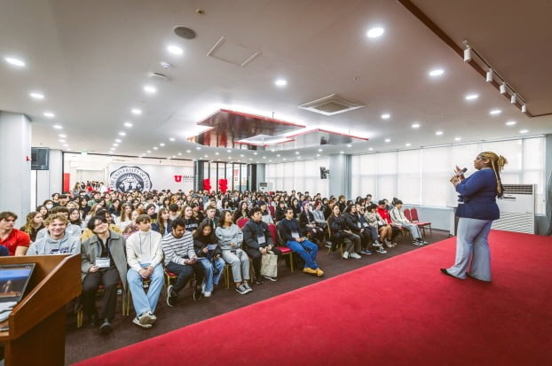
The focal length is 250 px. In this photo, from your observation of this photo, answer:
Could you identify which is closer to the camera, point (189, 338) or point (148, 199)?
point (189, 338)

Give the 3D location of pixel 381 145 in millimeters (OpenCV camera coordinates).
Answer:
(4449, -1577, 10609)

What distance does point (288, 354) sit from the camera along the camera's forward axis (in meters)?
1.71

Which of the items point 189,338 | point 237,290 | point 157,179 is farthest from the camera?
point 157,179

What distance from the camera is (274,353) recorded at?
1715 mm

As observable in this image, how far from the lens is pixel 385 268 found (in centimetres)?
351

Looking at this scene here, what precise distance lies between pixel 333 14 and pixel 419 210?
418 inches

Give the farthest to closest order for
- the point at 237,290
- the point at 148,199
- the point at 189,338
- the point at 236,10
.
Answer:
the point at 148,199 → the point at 237,290 → the point at 236,10 → the point at 189,338

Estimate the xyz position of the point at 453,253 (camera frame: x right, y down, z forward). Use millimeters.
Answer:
(3188, 1263, 4516)

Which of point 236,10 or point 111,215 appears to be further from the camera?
point 111,215

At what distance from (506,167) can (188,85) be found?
10.8m

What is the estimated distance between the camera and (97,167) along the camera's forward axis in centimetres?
1855

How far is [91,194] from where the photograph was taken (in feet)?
37.3

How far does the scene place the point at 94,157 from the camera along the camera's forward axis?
1828 cm

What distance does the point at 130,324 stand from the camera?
2.90 metres

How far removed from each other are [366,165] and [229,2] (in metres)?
12.1

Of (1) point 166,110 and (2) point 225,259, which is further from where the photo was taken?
(1) point 166,110

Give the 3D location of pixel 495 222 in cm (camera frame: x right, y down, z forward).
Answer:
(723, 131, 825)

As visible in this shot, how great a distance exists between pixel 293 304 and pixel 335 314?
1.33ft

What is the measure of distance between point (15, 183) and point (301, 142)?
8.27 meters

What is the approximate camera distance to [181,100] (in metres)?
5.14

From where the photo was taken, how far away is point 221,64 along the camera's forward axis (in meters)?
3.52

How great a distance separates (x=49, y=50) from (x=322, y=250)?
6230 mm
